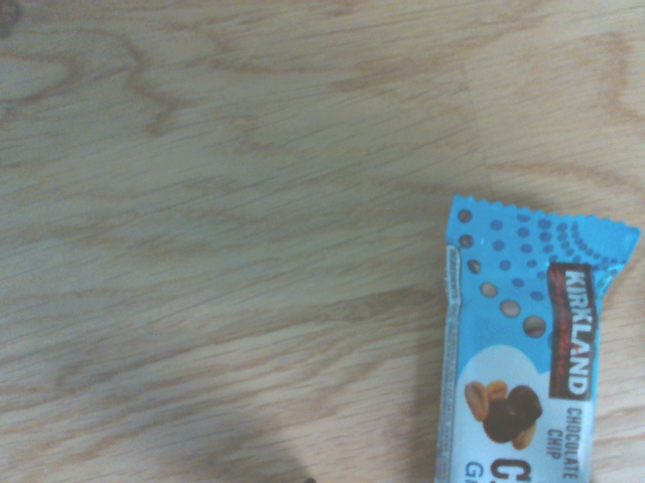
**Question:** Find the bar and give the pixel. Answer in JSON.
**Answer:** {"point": [524, 352]}

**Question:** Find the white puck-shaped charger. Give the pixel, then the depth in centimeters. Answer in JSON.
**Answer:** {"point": null, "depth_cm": null}

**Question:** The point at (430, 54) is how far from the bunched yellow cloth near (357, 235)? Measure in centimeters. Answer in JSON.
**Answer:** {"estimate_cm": null}

